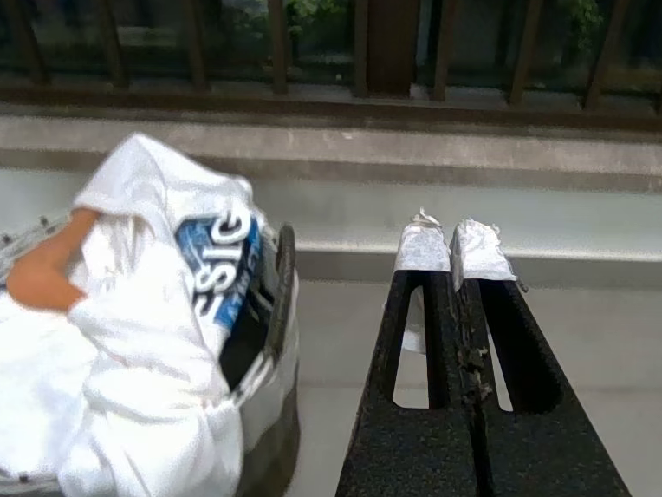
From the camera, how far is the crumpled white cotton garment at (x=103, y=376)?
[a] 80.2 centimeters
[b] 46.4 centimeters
[b] 46.4 centimeters

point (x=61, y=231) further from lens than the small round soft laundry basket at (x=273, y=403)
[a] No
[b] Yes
[b] Yes

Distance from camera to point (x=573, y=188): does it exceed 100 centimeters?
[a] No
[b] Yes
[a] No

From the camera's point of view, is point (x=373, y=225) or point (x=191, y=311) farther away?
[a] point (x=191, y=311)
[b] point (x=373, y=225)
[b] point (x=373, y=225)

